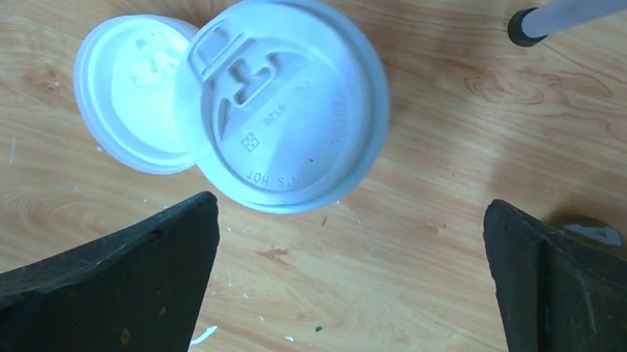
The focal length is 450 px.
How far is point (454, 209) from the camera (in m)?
0.286
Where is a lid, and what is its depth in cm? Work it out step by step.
Location: (132, 49)
Edges: (133, 166), (136, 15)
Span in pixels = √((136 − 133)² + (166 − 15)²) = 151 px
Actual span ≈ 9.1 cm
Depth = focal length × actual span ÷ span in pixels = 450 × 9.1 ÷ 151 = 27.1 cm
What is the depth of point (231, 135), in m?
0.181
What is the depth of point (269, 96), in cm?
17.4
